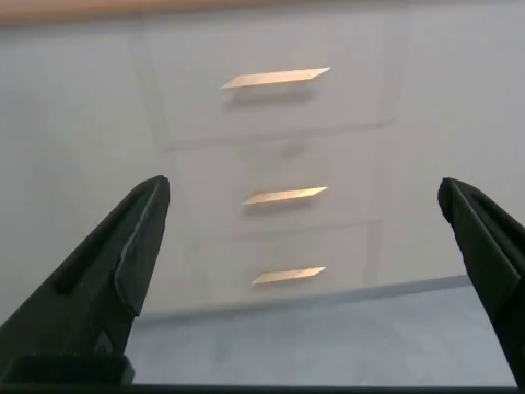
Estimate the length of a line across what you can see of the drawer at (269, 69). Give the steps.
Real size ≈ 36.5 cm
Endpoints: (155, 79), (382, 61)
Size in pixels = √((382 - 155)² + (79 - 61)²) = 228 px
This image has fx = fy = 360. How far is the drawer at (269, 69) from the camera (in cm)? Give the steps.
Distance = focal length · real size / size in pixels = 360 · 36.5 / 228 = 57.6 cm
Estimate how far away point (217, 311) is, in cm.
96.0
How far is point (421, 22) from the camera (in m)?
0.557
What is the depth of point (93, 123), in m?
0.576
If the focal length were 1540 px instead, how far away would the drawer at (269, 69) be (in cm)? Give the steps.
Distance = focal length · real size / size in pixels = 1540 · 36.5 / 228 = 246.5 cm
